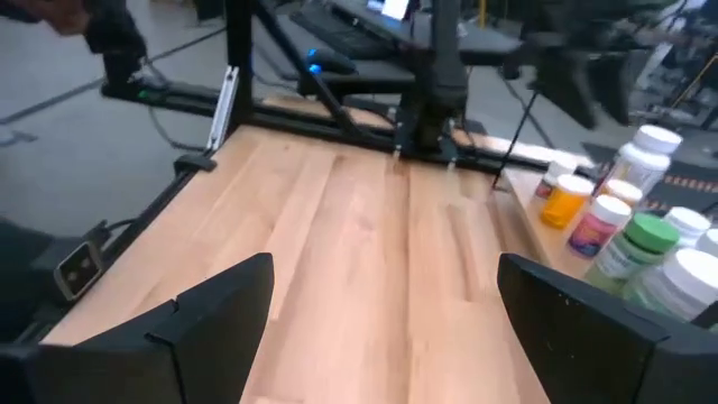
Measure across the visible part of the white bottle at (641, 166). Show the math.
Actual size: about 6.7 cm
Edges: (617, 153), (660, 177)
Apparent size = sqrt((660 - 617)^2 + (177 - 153)^2) = 49 px
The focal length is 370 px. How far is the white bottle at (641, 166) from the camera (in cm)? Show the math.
Distance = focal length * actual size / apparent size = 370 * 6.7 / 49 = 50.6 cm
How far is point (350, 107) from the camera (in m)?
0.859
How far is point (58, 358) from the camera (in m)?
0.039
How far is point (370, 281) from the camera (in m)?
0.445
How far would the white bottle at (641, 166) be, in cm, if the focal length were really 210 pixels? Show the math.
Distance = focal length * actual size / apparent size = 210 * 6.7 / 49 = 28.7 cm
